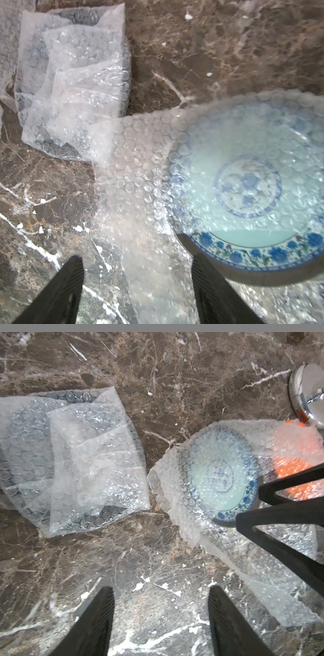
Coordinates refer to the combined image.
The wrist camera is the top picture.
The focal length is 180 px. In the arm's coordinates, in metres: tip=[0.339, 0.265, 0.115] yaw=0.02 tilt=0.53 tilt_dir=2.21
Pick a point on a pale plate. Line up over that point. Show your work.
Pale plate: at (257, 196)
Where the gripper would land: (169, 208)
Gap right in the picture ≈ 0.080 m
Gap up in the picture ≈ 0.017 m
Picture right, in the arm's axes = (cos(yaw), sin(yaw)) = (cos(0.02), sin(0.02)) = (1.000, 0.020)
Picture up, in the arm's axes = (-sin(yaw), cos(yaw)) = (-0.020, 1.000)
Move = gap right × picture right + gap up × picture up = 0.080 × (1.000, 0.020) + 0.017 × (-0.020, 1.000) = (0.080, 0.019) m
Target = tip + move = (0.339, 0.265) + (0.080, 0.019) = (0.419, 0.284) m
Length of the move = √(0.080² + 0.019²) = 0.082 m
Lined up to begin with (within 0.02 m)? 0.082 ≥ 0.02, so no
